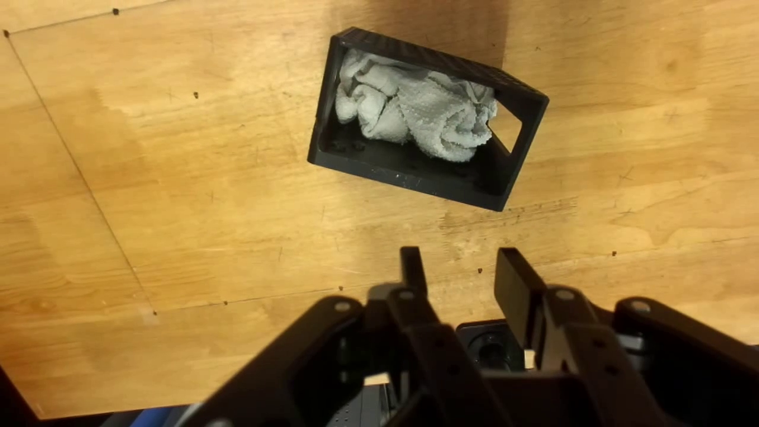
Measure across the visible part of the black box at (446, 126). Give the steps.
Physical size ≈ 13.4 cm
Edges: (321, 92), (528, 148)
Size in the image = √((528 − 321)² + (148 − 92)²) = 214 px
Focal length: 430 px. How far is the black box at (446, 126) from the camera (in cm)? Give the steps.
Depth = focal length × physical size / size in the image = 430 × 13.4 / 214 = 26.9 cm
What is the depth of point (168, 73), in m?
0.388
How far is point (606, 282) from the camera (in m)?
0.474
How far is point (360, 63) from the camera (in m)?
0.306
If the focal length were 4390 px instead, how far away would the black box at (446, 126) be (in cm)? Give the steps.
Depth = focal length × physical size / size in the image = 4390 × 13.4 / 214 = 274.9 cm
